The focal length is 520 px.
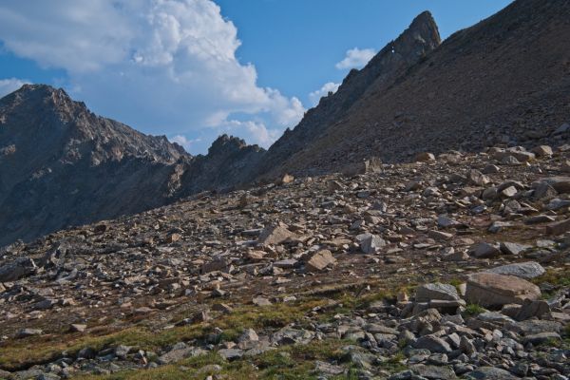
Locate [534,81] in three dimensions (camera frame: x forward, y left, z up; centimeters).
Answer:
(4278, -2070, 903)

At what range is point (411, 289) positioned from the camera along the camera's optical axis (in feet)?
38.5

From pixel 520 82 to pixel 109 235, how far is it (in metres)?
35.9

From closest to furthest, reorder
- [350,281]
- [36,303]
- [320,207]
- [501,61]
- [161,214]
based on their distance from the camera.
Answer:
[350,281] → [36,303] → [320,207] → [161,214] → [501,61]

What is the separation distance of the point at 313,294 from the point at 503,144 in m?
25.1

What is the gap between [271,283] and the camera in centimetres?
1483

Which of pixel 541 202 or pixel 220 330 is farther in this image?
pixel 541 202

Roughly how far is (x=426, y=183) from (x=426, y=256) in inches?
395

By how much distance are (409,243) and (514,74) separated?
3553 cm

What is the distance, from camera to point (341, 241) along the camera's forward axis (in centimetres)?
1750

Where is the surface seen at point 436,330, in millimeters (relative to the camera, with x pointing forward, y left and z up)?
(8852, -2603, -2407)

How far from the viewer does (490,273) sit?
36.9 feet

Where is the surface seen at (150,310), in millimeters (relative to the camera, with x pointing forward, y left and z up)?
(14172, 3697, -3305)

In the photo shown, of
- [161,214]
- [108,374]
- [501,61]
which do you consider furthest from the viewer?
[501,61]

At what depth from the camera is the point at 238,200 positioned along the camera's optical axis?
30.2 metres

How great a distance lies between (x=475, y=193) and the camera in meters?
21.5

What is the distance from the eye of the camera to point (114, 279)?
719 inches

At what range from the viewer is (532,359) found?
745cm

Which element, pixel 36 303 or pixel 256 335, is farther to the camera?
pixel 36 303

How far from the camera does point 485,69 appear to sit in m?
49.6

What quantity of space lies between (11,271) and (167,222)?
763cm

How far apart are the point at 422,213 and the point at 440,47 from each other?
50.8 m

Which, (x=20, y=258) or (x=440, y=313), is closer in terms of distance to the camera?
(x=440, y=313)
